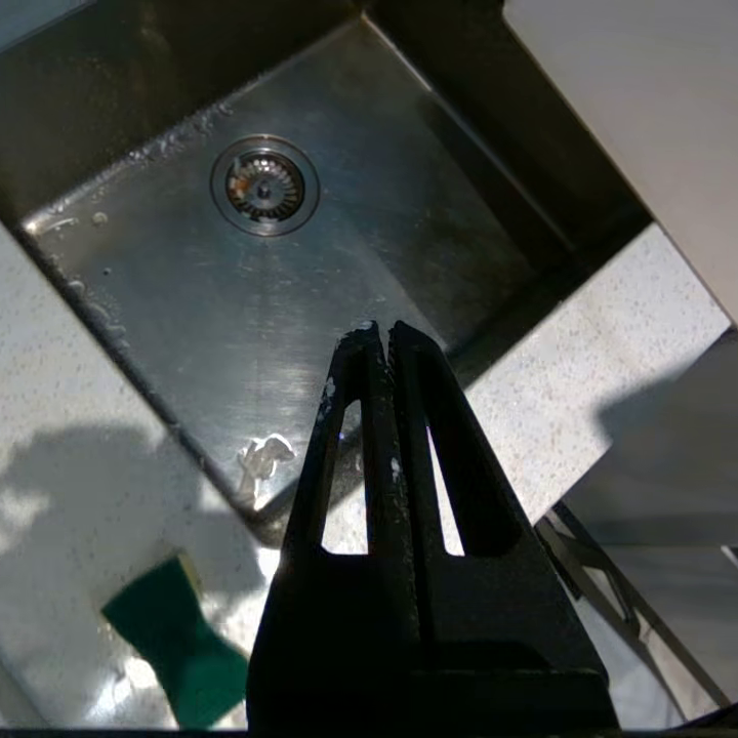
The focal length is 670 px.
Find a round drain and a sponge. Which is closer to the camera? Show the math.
Round drain: at (265, 177), depth ≈ 71.0 cm
Sponge: at (156, 606), depth ≈ 36.1 cm
Depths: 36.1 < 71.0
Closer: sponge
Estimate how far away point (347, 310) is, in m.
0.694
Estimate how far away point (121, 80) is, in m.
0.590
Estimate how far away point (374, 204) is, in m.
0.724
